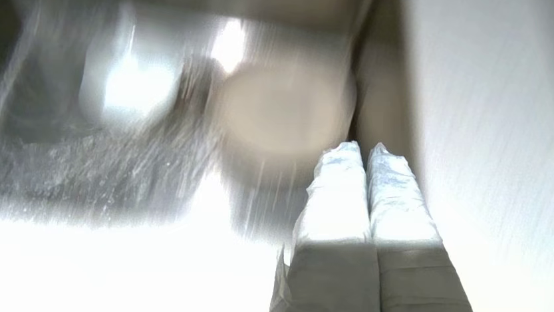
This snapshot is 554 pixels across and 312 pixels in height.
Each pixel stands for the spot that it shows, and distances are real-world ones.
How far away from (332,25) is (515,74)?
0.947ft

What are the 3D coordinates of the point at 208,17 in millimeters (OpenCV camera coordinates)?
(-97, -199, 649)

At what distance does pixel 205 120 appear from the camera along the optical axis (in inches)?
24.39

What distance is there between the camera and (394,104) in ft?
1.455

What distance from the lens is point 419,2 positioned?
452mm

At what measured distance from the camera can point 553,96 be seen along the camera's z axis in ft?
1.366

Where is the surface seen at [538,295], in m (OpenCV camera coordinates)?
(0.208, 0.110, 0.315)

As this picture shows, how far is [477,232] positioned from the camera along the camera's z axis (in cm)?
33.9

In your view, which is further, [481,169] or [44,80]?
[44,80]

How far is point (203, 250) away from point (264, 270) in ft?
0.153

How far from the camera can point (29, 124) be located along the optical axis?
589 mm

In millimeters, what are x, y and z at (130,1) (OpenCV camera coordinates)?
(-202, -214, 639)

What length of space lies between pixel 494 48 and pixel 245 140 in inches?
12.99

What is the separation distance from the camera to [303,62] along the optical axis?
66.5 cm

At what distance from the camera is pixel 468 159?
1.221 ft

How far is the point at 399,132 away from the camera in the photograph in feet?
1.379

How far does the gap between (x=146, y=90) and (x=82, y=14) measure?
0.169 meters

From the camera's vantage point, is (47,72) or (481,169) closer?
(481,169)

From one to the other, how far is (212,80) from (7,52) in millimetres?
269

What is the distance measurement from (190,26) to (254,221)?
31.3cm

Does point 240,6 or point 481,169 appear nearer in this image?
point 481,169
